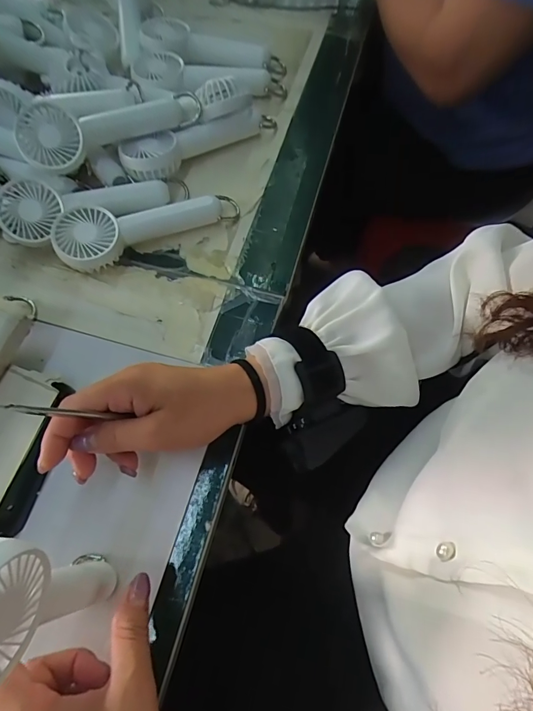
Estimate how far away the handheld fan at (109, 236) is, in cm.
37.3
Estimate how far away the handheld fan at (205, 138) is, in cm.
40.7
